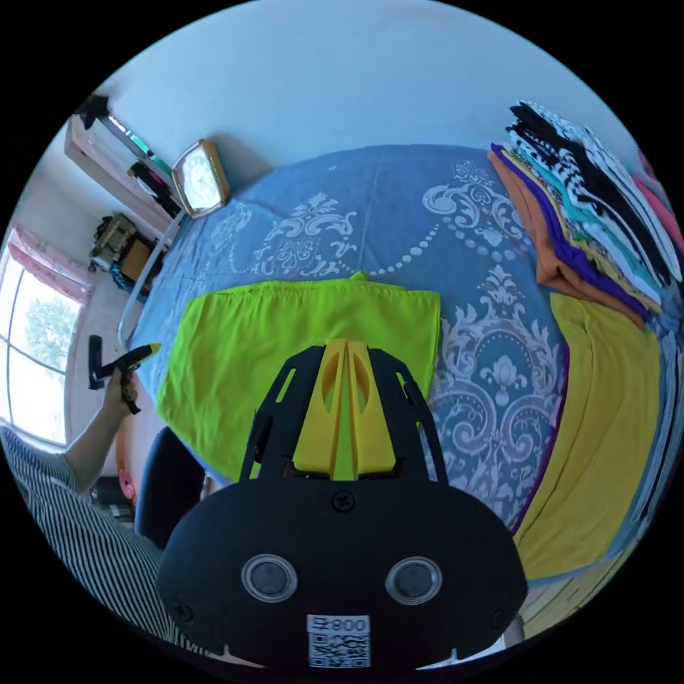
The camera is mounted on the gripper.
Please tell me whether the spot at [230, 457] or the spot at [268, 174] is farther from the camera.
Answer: the spot at [268, 174]
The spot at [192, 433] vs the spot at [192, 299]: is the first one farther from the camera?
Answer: nope
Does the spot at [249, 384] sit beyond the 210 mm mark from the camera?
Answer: yep
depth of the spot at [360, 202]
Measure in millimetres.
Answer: 611 mm
